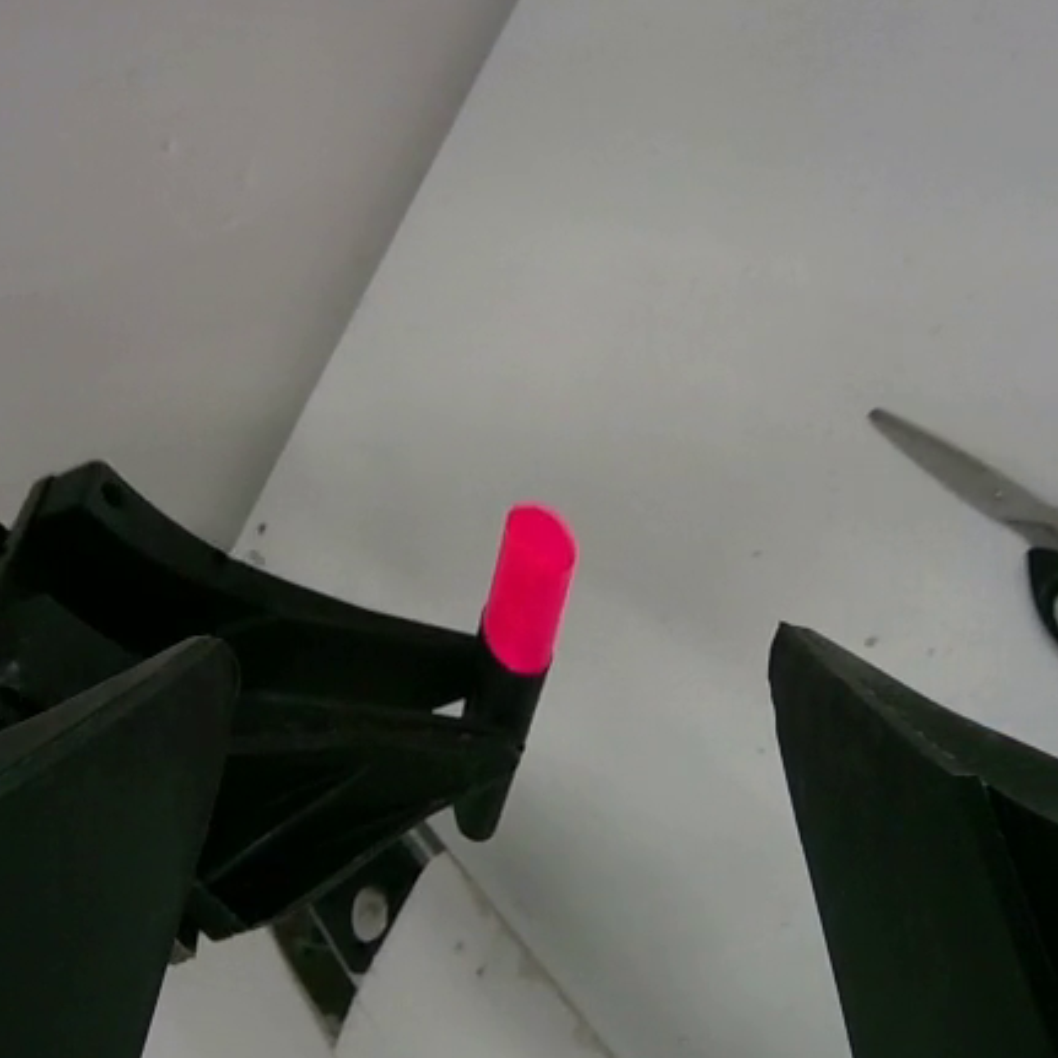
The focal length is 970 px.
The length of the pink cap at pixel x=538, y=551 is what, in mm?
Approximately 39mm

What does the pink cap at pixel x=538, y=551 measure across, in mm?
Approximately 17mm

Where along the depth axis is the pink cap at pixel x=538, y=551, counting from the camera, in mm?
Approximately 225mm

